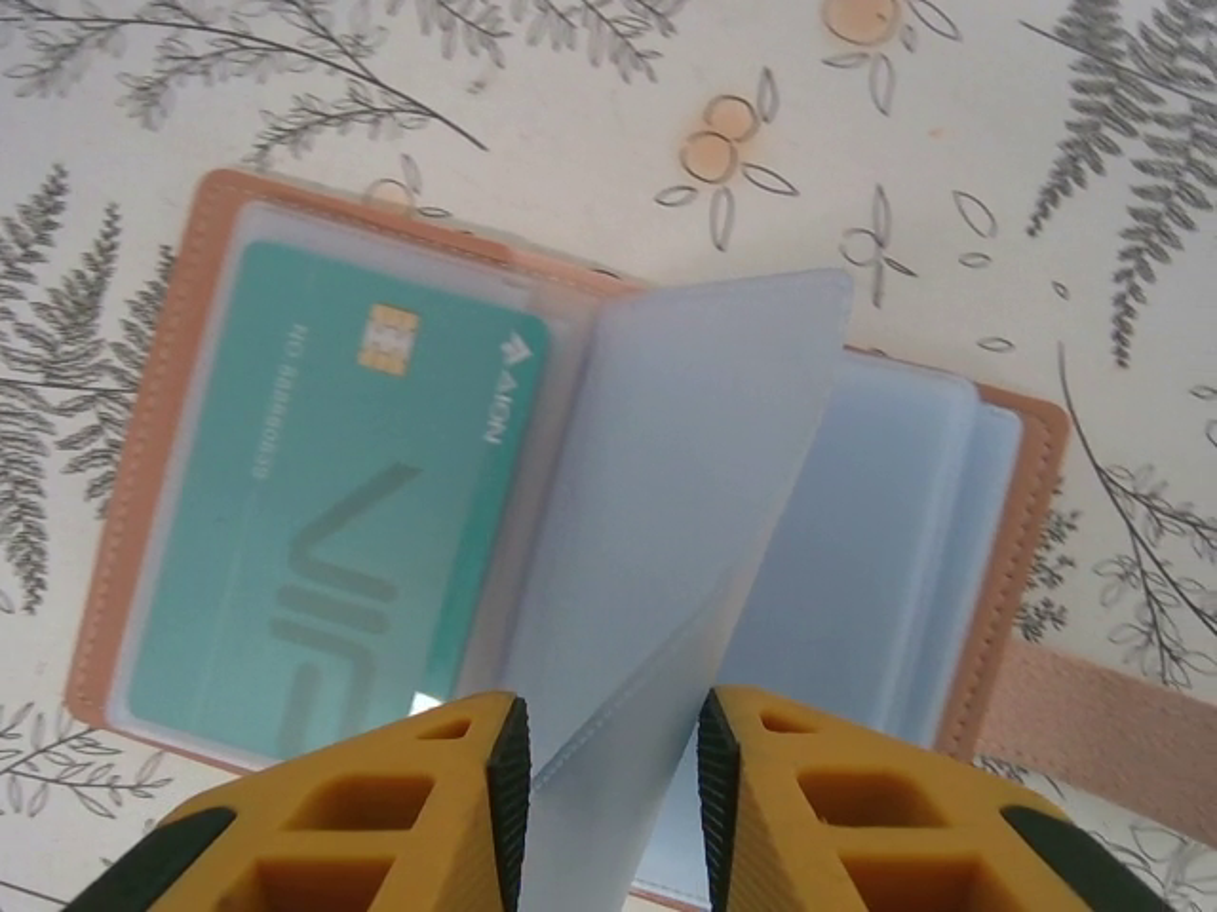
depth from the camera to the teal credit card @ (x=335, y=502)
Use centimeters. 12.8 centimeters
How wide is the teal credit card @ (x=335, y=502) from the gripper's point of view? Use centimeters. 5.6 centimeters
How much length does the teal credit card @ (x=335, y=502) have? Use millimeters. 87 millimeters
